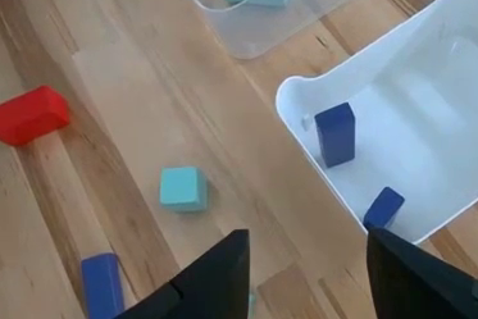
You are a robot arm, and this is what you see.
**Question:** Looking at the teal cube at (182,192), how wide is it?
**Answer:** About 3.6 cm

**Question:** What's the camera's distance to the teal cube at (182,192)?
**Answer:** About 32.8 cm

**Question:** Give an estimate of the distance between the teal cube at (182,192) and the purple block at (336,119).
**Answer:** About 13.5 cm

